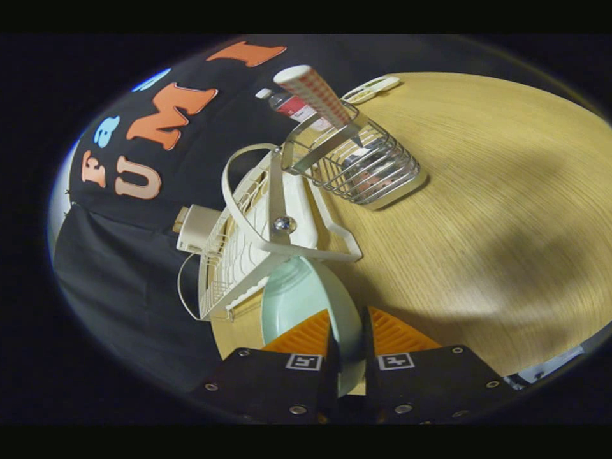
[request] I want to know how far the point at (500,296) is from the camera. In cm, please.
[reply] 10.3
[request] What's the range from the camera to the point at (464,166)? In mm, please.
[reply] 161
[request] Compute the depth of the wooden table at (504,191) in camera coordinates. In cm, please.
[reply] 12.3
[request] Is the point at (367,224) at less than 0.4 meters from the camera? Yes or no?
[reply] Yes.
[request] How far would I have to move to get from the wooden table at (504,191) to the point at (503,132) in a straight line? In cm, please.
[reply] 8.8
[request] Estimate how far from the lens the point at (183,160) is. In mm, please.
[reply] 650
